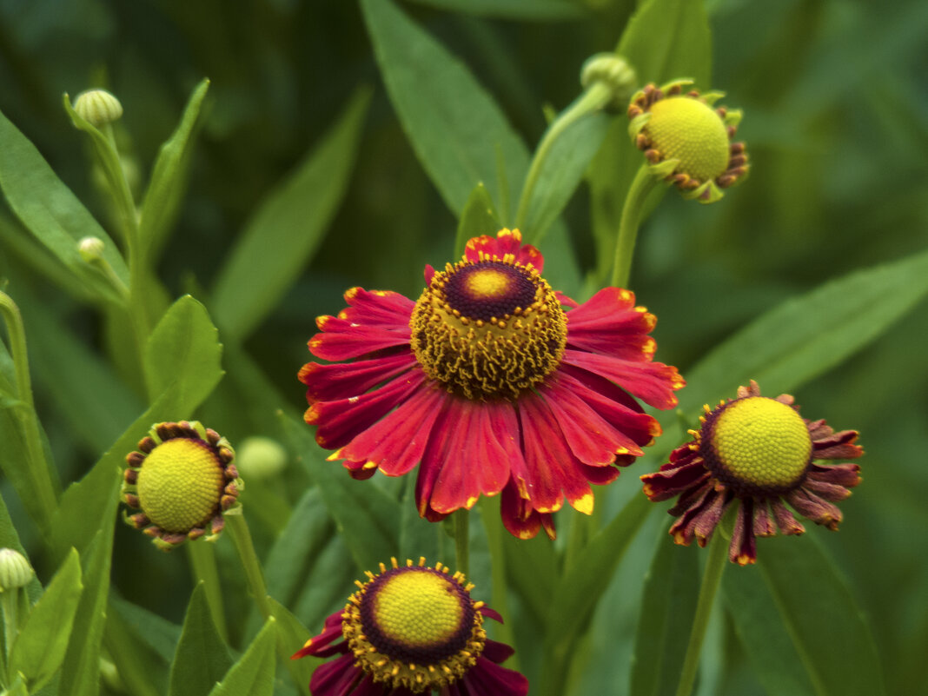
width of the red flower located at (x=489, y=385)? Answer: approximately 49 millimetres
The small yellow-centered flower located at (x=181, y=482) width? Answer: approximately 16 millimetres
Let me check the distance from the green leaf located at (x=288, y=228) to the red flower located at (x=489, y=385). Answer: approximately 127 millimetres
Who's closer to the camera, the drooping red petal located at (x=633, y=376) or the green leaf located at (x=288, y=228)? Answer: the drooping red petal
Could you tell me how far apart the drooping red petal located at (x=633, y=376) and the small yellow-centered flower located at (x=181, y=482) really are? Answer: approximately 60 millimetres
